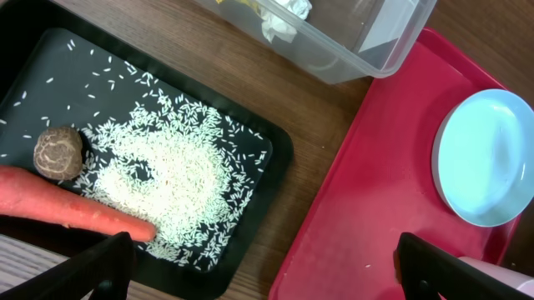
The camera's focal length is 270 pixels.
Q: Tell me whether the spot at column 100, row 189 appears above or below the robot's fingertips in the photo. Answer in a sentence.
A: In the photo, the spot at column 100, row 189 is above the robot's fingertips.
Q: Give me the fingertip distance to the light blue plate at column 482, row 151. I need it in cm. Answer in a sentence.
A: The Euclidean distance from the gripper fingertips to the light blue plate at column 482, row 151 is 41.7 centimetres.
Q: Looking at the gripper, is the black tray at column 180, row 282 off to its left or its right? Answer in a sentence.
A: The black tray at column 180, row 282 lies to the gripper's left.
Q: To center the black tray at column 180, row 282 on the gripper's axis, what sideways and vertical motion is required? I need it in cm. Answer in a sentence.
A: The alignment correction needed for the black tray at column 180, row 282 in the end effector's frame is 9.0 centimetres to the left and 17.4 centimetres down.
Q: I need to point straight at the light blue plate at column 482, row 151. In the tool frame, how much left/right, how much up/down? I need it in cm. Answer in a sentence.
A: The sideways and vertical offset from the gripper's axis to the light blue plate at column 482, row 151 is 30.4 centimetres to the right and 9.5 centimetres down.
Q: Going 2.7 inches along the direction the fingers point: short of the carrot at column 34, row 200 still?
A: yes
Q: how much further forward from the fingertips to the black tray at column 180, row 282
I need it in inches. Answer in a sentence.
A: In the gripper's forward direction, the gap from the tips to the black tray at column 180, row 282 measures 4.7 inches.
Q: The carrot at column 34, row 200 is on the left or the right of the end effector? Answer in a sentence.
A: Measured against the claw, the carrot at column 34, row 200 lies left.
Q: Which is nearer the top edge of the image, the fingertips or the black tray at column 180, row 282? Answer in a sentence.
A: The fingertips are nearer the top of the image than the black tray at column 180, row 282.
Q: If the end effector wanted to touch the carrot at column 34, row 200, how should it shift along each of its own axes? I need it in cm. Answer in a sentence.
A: In the end effector's own frame, reaching the carrot at column 34, row 200 takes a move of 19.5 centimetres to the left, 6.4 centimetres down and 11.2 centimetres forward.
